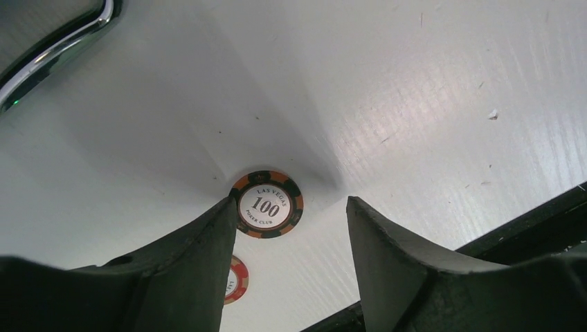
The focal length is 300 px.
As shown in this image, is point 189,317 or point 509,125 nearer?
point 189,317

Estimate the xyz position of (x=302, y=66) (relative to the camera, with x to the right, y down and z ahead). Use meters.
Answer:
(0.004, -0.044, 0.132)

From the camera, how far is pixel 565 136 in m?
0.157

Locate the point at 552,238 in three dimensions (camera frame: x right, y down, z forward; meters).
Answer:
(0.163, 0.045, 0.186)

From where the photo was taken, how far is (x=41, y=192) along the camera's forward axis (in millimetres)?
146

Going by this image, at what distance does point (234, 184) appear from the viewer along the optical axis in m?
0.152

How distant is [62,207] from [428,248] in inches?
6.67

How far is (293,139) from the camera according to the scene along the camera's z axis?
14.5 centimetres

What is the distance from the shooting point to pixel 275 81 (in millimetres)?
133

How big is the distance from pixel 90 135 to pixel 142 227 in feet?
0.177

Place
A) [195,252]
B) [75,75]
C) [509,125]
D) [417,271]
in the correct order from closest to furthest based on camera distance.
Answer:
[417,271]
[195,252]
[75,75]
[509,125]

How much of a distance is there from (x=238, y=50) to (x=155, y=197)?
85 millimetres

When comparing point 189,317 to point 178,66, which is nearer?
point 189,317

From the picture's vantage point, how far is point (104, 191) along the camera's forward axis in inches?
5.84

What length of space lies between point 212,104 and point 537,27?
5.95 inches

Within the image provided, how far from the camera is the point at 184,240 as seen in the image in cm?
9.0

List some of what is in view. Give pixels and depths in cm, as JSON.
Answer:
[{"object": "loose striped chip", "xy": [266, 203], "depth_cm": 15.8}]

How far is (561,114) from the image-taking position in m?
0.151
